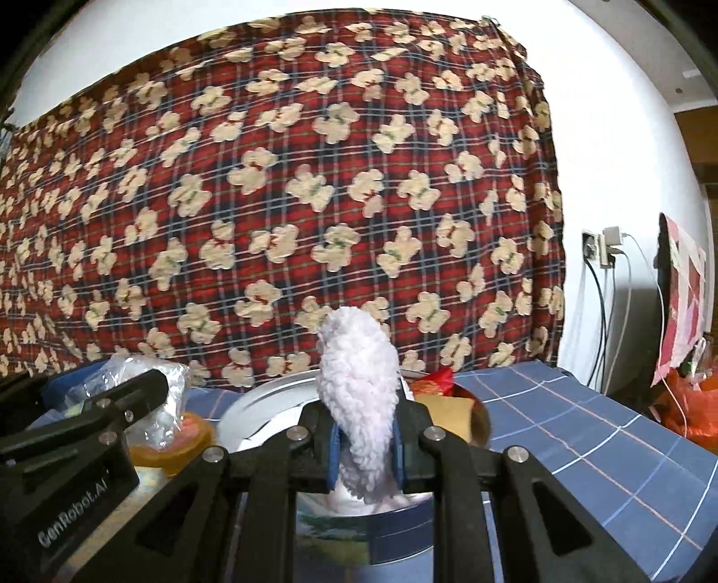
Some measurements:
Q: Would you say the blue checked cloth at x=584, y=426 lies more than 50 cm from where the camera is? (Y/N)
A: N
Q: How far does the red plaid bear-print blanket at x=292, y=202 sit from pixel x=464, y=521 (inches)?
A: 16.9 in
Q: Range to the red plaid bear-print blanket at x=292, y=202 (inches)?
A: 15.5 in
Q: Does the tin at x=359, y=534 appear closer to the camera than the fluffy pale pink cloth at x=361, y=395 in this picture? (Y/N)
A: N
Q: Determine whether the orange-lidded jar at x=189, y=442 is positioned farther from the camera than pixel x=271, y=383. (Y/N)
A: N
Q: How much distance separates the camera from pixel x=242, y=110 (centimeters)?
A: 35.2 cm
